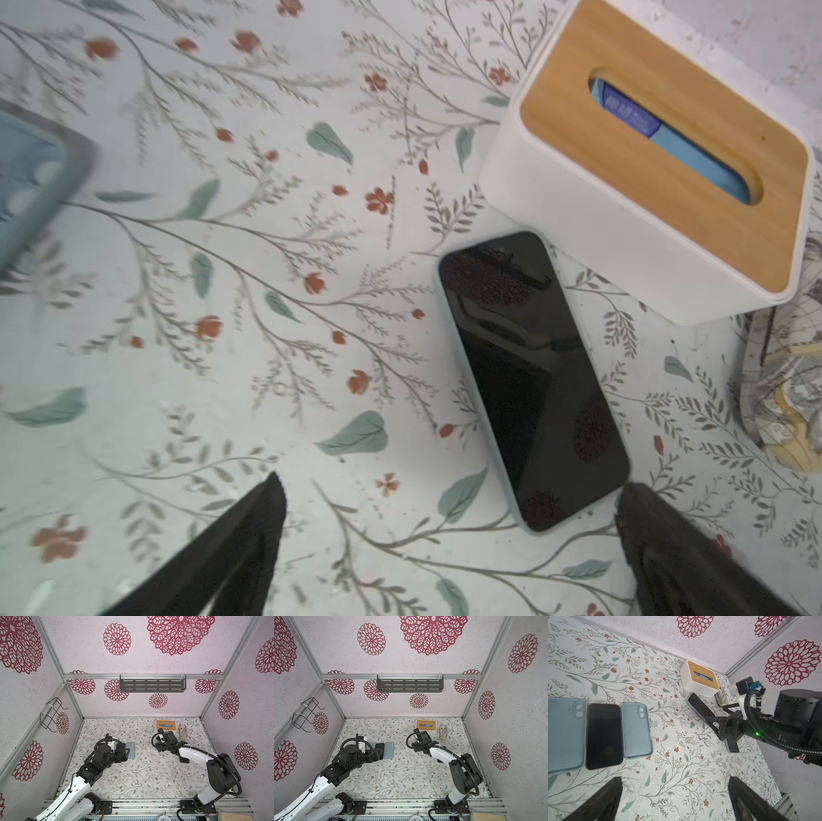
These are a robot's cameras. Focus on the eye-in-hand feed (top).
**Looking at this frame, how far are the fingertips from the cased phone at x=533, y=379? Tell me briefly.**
From the end effector fingertips to the cased phone at x=533, y=379 it is 11.3 cm.

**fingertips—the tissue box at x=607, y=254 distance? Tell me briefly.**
The tissue box at x=607, y=254 is located 17.5 cm from the end effector's fingertips.

